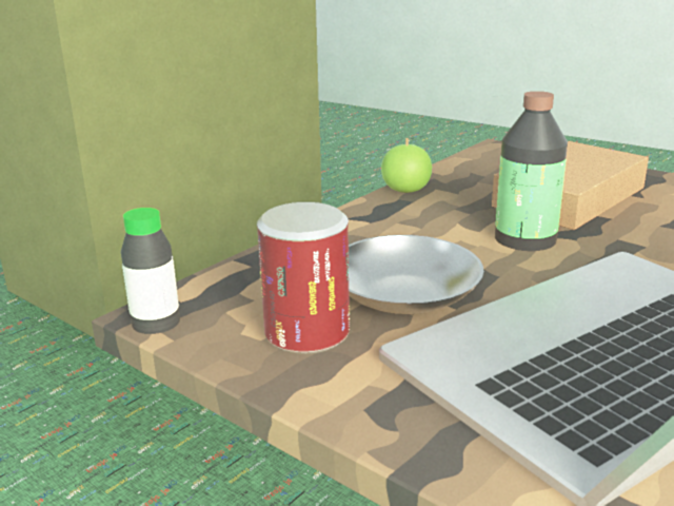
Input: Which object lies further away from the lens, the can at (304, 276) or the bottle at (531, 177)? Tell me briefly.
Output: The bottle is the more distant one.
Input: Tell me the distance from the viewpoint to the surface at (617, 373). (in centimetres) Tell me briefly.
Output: 57.1 cm.
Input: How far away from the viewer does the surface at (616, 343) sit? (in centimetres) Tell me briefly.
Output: Roughly 61.1 cm from the viewpoint.
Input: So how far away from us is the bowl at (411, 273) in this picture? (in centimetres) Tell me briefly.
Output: Close to 75.2 cm.
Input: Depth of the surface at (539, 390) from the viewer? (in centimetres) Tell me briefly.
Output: Somewhere near 55.3 cm.
